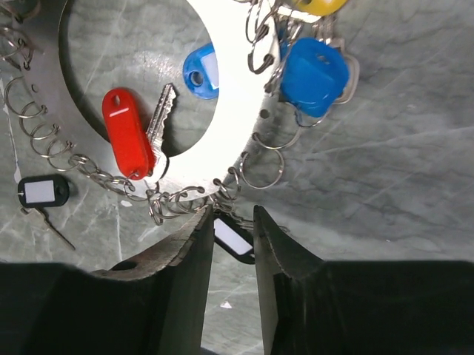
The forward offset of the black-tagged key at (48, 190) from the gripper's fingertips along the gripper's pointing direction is 3.6 cm.
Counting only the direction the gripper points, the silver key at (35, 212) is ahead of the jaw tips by 3.9 cm.
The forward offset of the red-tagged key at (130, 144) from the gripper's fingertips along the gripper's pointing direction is 2.8 cm.
